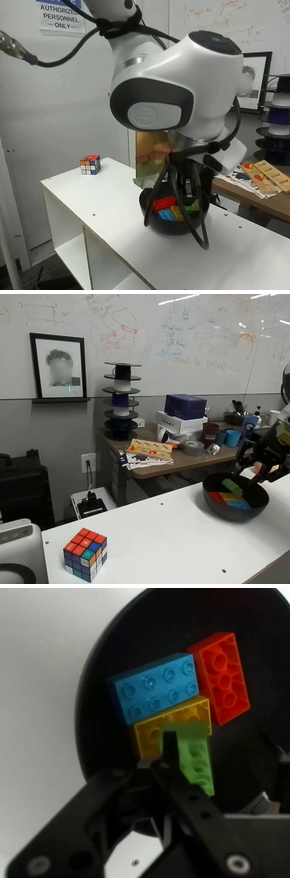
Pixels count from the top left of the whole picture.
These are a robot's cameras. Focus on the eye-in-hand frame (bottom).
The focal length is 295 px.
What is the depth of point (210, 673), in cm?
19.4
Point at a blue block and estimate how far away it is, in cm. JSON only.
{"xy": [156, 689], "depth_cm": 17.9}
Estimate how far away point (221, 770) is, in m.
0.237
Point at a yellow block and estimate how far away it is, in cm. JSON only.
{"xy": [148, 740], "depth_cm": 18.4}
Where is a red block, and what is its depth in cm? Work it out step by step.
Pixel: (225, 679)
Opposite edges: (208, 636), (235, 717)
Size in pixels = sqrt((235 - 208)^2 + (717 - 636)^2) = 85 px
True size ≈ 5.8 cm
Distance = focal length * true size / size in pixels = 295 * 5.8 / 85 = 20.1 cm
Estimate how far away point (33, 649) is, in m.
0.191
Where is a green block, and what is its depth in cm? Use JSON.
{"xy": [200, 761], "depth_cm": 16.9}
